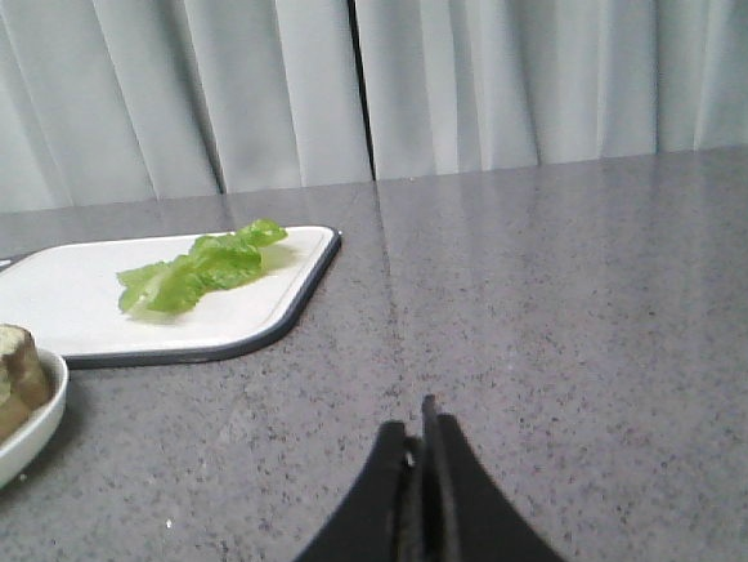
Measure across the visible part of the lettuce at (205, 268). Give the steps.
True size ≈ 13.5 cm
Endpoints: (119, 306), (286, 233)
Size in pixels = √((286 − 119)² + (306 − 233)²) = 182 px
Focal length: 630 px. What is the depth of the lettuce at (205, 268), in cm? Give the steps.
Distance from the camera = focal length × true size ÷ size in pixels = 630 × 13.5 ÷ 182 = 46.7 cm
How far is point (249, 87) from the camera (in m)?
0.75
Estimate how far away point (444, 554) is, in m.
0.07
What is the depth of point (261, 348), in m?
0.40
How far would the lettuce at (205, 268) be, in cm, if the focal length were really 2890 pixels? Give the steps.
Distance from the camera = focal length × true size ÷ size in pixels = 2890 × 13.5 ÷ 182 = 214.4 cm
